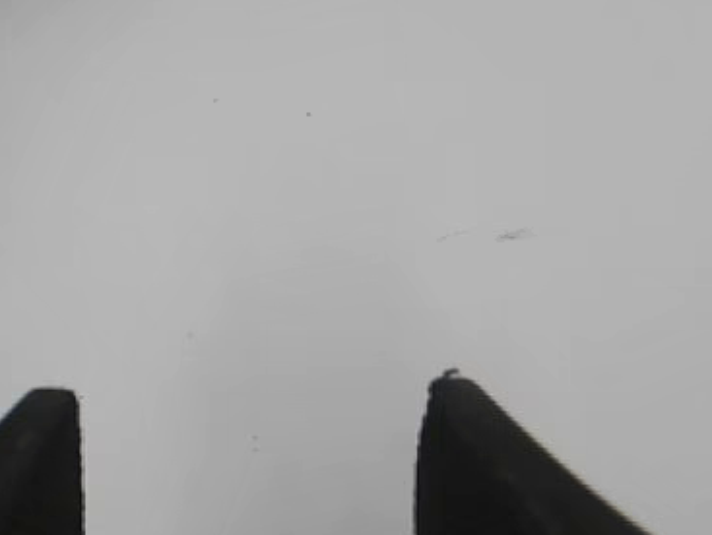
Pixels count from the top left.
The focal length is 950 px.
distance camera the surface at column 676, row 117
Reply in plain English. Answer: Measured from the camera, the surface at column 676, row 117 is 18.1 in away.
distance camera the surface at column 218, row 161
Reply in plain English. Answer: Measured from the camera, the surface at column 218, row 161 is 16.2 in away.
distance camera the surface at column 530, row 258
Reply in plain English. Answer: Measured from the camera, the surface at column 530, row 258 is 16.0 in away.
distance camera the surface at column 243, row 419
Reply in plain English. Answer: Measured from the camera, the surface at column 243, row 419 is 13.8 in away.
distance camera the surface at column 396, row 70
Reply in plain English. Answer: Measured from the camera, the surface at column 396, row 70 is 17.8 in away.
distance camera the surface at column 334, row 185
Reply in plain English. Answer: Measured from the camera, the surface at column 334, row 185 is 16.2 in away.
